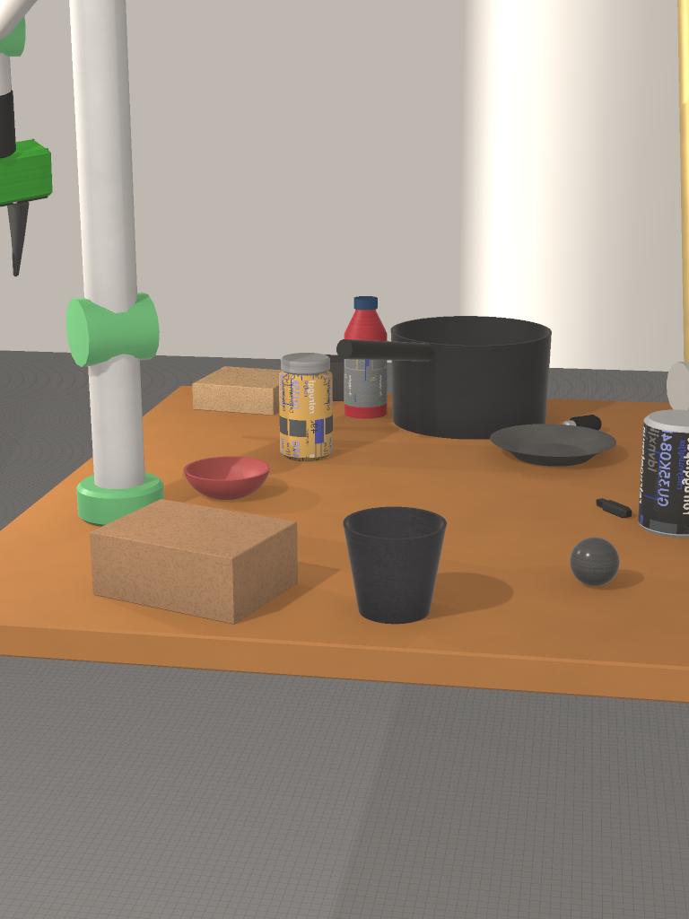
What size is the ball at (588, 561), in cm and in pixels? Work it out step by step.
Physical size ≈ 4.2 cm
Edge pixels: (570, 561), (619, 561)
Apparent size = 619 - 570 = 49 px
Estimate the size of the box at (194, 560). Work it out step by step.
Physical size ≈ 17.9 cm
Edge pixels: (91, 543), (297, 578)
Apparent size = sqrt((297 - 91)^2 + (578 - 543)^2) = 209 px
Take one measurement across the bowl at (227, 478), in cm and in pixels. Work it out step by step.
Physical size ≈ 8.1 cm
Edge pixels: (187, 478), (266, 478)
Apparent size = 266 - 187 = 79 px
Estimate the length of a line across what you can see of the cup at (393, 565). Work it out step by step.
Physical size ≈ 7.0 cm
Edge pixels: (351, 565), (438, 565)
Apparent size = 438 - 351 = 87 px
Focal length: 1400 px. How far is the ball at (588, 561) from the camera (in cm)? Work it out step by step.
Depth = focal length * physical size / apparent size = 1400 * 4.2 / 49 = 120.0 cm
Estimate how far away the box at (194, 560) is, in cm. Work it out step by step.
Depth = focal length * physical size / apparent size = 1400 * 17.9 / 209 = 119.9 cm
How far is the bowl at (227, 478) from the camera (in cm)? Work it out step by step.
Depth = focal length * physical size / apparent size = 1400 * 8.1 / 79 = 143.5 cm
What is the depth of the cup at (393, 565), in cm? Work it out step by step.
Depth = focal length * physical size / apparent size = 1400 * 7.0 / 87 = 112.6 cm
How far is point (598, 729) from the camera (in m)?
2.796
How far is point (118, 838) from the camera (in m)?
2.411
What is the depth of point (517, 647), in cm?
109.5
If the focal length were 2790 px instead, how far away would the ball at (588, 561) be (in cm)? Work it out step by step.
Depth = focal length * physical size / apparent size = 2790 * 4.2 / 49 = 239.1 cm
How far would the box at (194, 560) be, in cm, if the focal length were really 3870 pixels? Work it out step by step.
Depth = focal length * physical size / apparent size = 3870 * 17.9 / 209 = 331.4 cm
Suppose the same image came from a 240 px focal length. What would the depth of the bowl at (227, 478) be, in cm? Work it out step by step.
Depth = focal length * physical size / apparent size = 240 * 8.1 / 79 = 24.6 cm
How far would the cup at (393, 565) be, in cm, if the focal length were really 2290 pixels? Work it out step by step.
Depth = focal length * physical size / apparent size = 2290 * 7.0 / 87 = 184.3 cm
